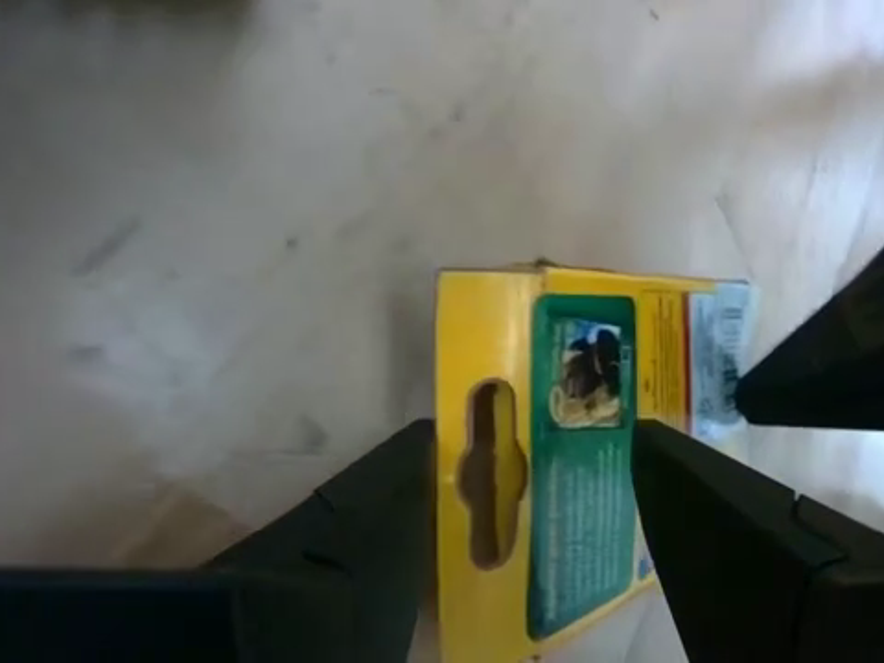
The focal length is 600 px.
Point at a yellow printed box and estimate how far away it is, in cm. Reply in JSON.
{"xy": [579, 350], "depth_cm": 11.4}
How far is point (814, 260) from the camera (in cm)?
22.5
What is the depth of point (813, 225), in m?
0.223
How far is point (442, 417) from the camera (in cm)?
9.9
